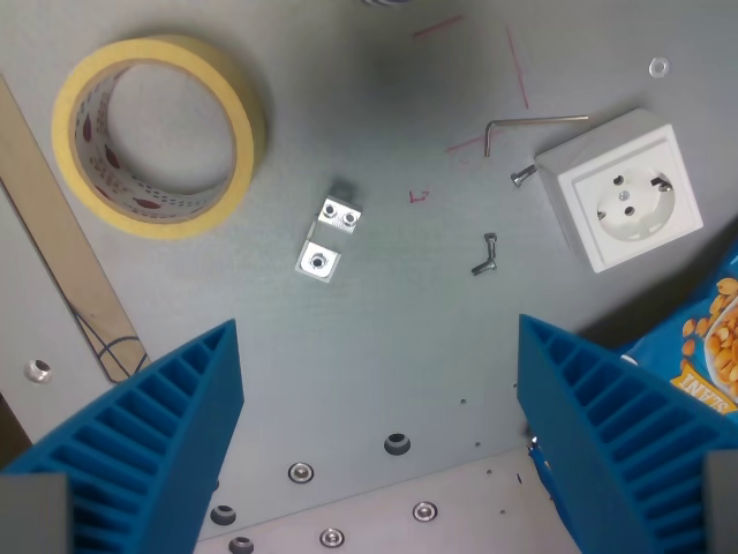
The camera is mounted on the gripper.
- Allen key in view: Yep.
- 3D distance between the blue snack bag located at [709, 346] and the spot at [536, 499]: 6 in.
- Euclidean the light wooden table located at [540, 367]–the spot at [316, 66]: Not in this picture.
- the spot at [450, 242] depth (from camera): 16 in.
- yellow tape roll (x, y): [156, 133]
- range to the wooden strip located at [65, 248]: 17 in.
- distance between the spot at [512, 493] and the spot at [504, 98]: 10 in.
